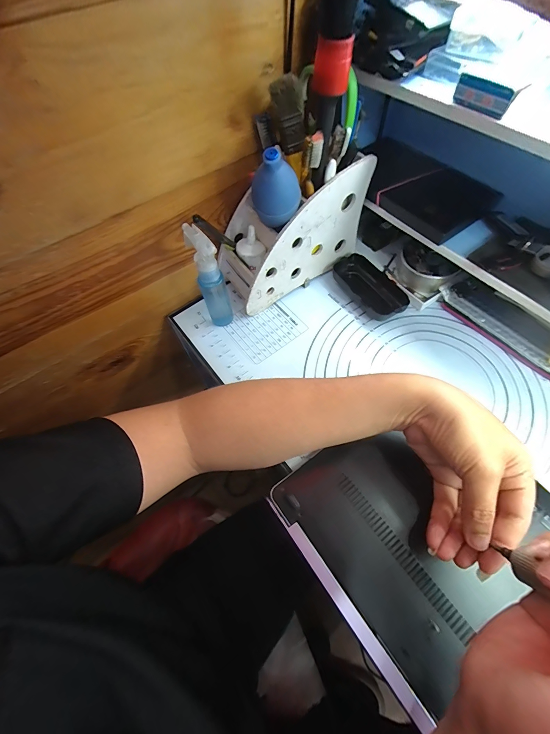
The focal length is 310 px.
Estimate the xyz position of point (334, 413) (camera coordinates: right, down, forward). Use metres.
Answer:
(0.052, 0.040, 0.274)

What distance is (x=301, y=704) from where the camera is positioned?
0.47 m

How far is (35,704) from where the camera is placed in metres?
0.16

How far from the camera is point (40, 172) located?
0.25 meters

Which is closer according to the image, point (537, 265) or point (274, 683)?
point (537, 265)

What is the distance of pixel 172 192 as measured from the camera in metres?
0.32

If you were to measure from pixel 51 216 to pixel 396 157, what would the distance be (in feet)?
1.41

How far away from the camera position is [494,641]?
0.19 m

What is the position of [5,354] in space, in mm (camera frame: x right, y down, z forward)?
(-289, -14, 336)

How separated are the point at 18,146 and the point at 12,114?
0.02m

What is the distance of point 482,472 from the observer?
227 millimetres

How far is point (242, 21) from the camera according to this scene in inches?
10.31

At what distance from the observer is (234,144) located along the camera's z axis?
0.33 meters

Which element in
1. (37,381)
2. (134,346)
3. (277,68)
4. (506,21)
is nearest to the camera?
(506,21)

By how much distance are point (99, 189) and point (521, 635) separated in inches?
17.88

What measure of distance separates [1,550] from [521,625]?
1.022 ft

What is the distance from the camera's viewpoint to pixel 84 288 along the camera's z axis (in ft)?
1.10

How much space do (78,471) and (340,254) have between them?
1.279 feet

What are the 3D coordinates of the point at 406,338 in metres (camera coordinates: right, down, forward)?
(0.167, -0.036, 0.396)

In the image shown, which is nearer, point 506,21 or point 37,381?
point 506,21

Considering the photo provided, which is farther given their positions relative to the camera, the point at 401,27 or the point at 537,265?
the point at 537,265

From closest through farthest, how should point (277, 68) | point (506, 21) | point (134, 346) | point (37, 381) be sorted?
point (506, 21) → point (277, 68) → point (37, 381) → point (134, 346)

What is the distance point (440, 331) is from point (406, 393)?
18.3cm
